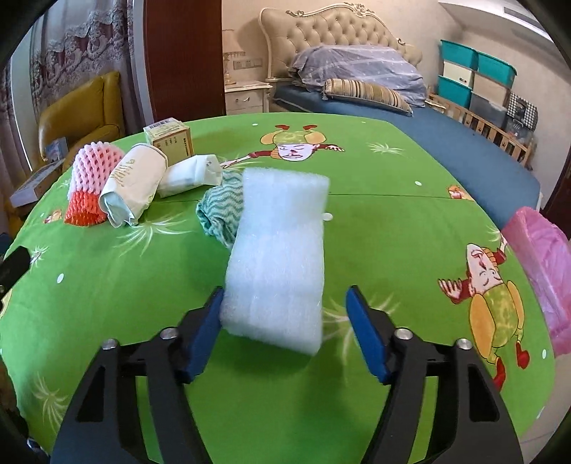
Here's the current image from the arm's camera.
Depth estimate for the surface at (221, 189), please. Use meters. 0.151
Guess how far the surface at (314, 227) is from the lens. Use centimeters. 12.9
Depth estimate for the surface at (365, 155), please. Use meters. 0.276
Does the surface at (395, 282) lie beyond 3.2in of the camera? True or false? true
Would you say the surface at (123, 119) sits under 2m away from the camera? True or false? true
